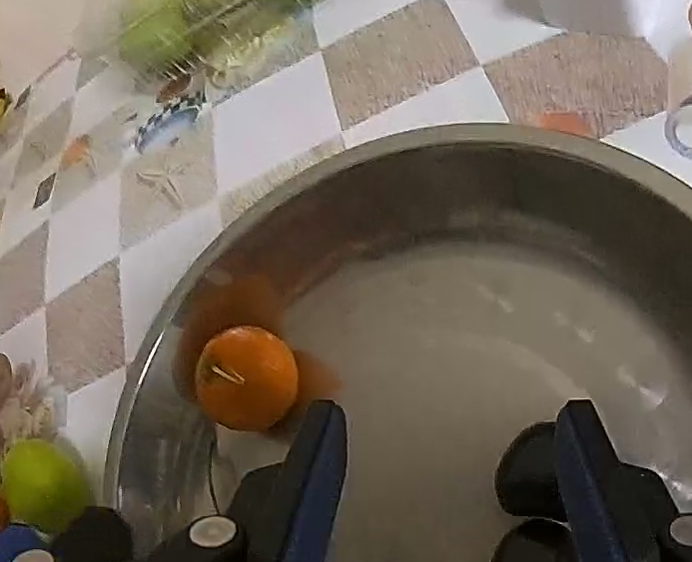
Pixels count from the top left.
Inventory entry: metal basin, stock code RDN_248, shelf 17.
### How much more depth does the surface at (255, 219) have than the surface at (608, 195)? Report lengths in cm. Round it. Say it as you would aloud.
Six centimetres.

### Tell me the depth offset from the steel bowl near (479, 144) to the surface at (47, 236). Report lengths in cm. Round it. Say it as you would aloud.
Seventeen centimetres.

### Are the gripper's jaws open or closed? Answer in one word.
Open

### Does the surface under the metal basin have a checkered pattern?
Yes, it's checkered.

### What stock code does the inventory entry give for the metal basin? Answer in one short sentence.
The stock code for the metal basin is RDN_248.

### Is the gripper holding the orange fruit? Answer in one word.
No

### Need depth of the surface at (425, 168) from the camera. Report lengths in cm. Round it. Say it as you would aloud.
Twenty centimetres.

